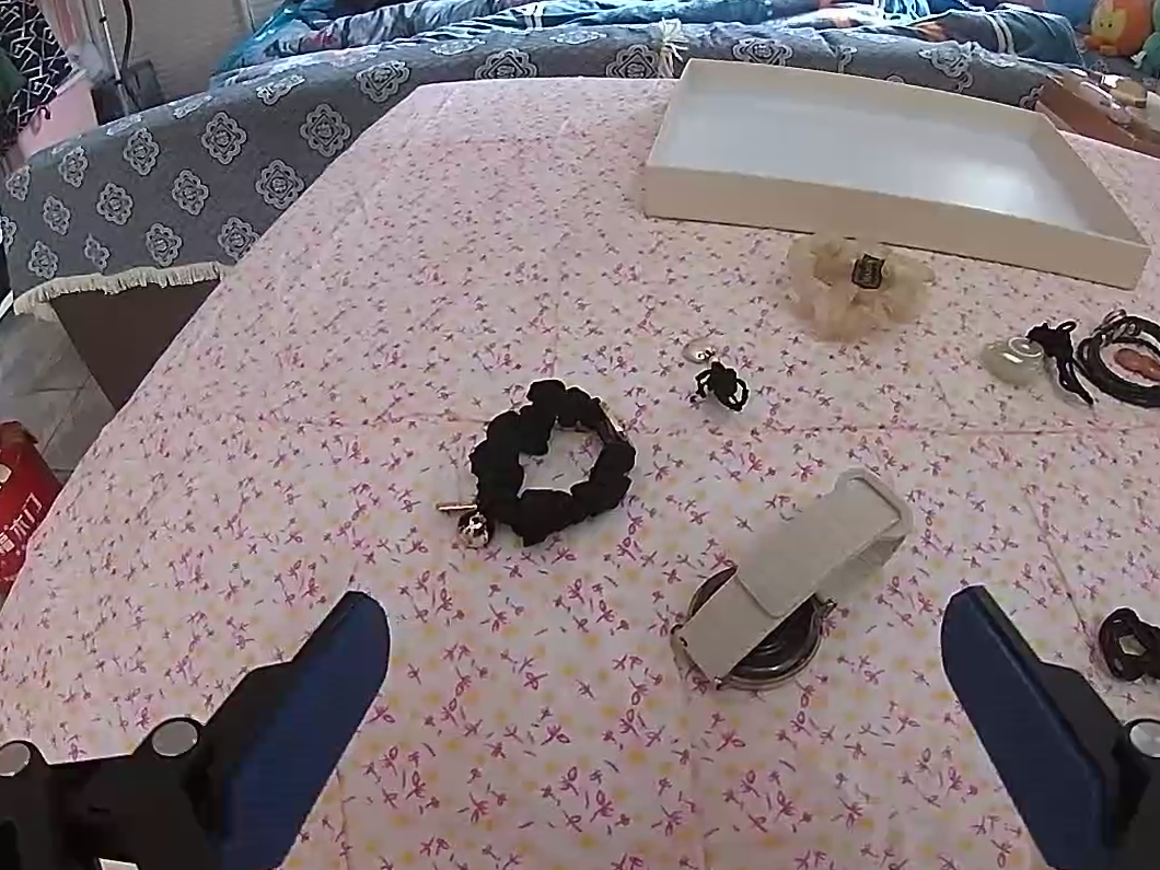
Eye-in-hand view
If my eyes are on the black scrunchie at (518, 435) and I'm where the camera is, should I glance right or left to spot the cream scrunchie at (839, 311)? right
If things can only be pushed leftward in the camera's view, which of the cream scrunchie at (839, 311) or the black scrunchie at (518, 435) should be pushed to widen the gap between them? the black scrunchie
